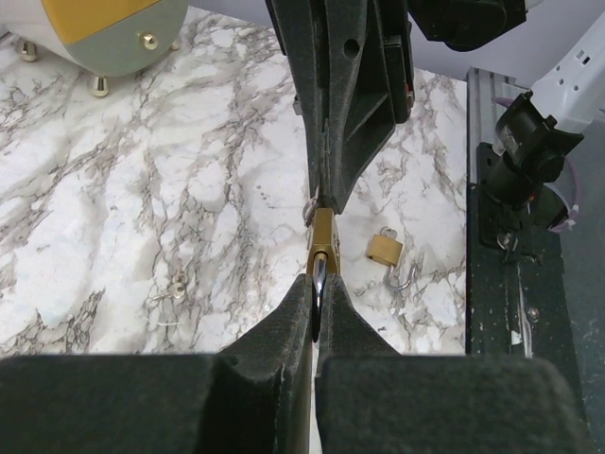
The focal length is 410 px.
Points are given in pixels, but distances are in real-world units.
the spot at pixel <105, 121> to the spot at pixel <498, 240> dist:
53.7 cm
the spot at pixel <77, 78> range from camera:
60.8 cm
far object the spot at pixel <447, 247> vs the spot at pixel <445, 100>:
The spot at pixel <445, 100>
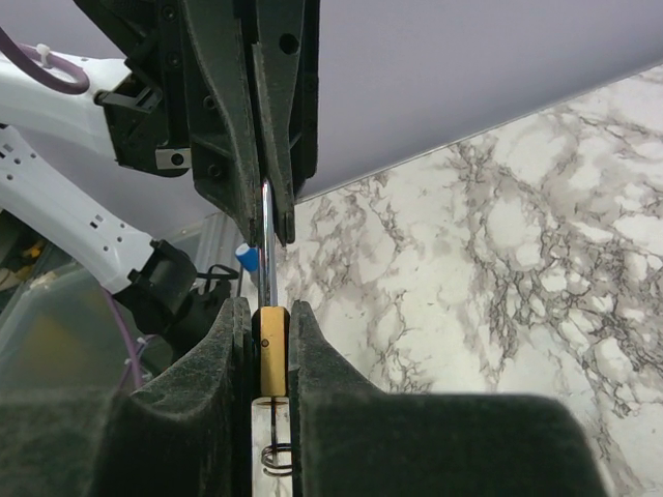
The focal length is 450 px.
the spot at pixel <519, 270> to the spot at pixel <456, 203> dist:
13.7 cm
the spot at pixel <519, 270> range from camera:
47.2 cm
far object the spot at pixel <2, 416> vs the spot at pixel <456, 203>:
The spot at pixel <456, 203>
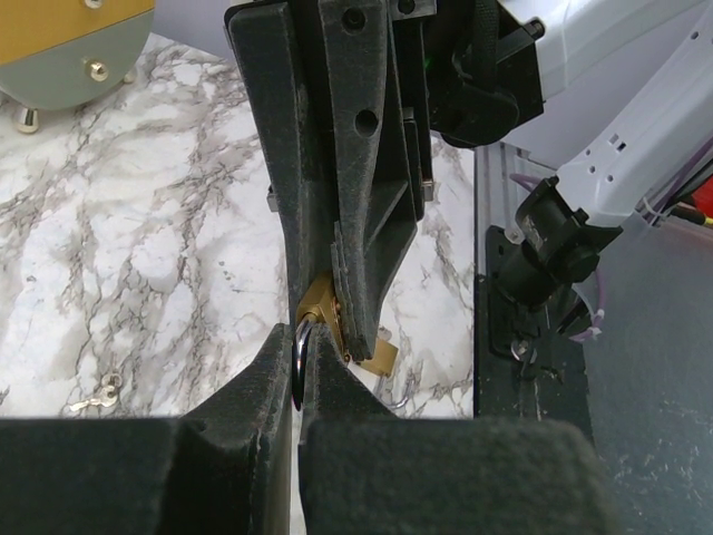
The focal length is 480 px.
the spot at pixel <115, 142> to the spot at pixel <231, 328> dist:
27.5 cm
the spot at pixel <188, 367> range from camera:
39.7 cm
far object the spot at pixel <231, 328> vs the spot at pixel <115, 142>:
The spot at pixel <115, 142>
